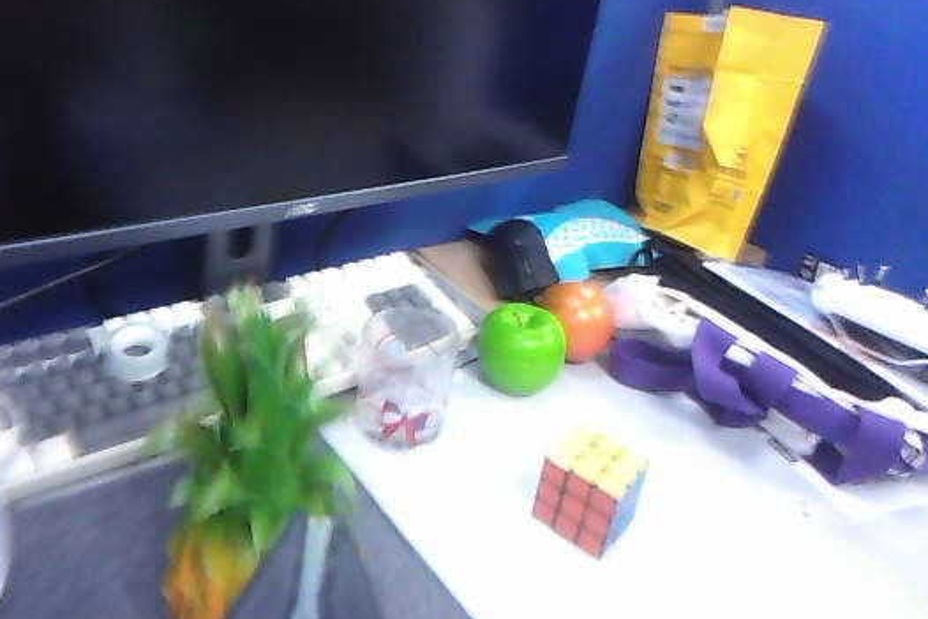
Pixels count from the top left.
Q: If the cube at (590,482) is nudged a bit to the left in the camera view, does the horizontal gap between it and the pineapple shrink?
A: yes
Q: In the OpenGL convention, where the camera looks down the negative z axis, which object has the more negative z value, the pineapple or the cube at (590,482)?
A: the cube
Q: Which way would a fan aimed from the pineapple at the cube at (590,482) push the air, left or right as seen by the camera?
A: right
